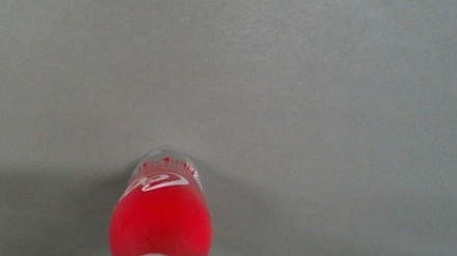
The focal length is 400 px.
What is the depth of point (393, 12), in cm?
29.0
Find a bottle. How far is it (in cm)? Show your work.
Position in the image: (160, 231)
Endpoints: (112, 253), (207, 253)
Apparent size = 207 - 112 = 95 px
Physical size ≈ 4.1 cm
Depth = focal length × physical size / apparent size = 400 × 4.1 / 95 = 17.3 cm
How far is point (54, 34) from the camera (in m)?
0.29
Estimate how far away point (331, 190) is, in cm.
30.7
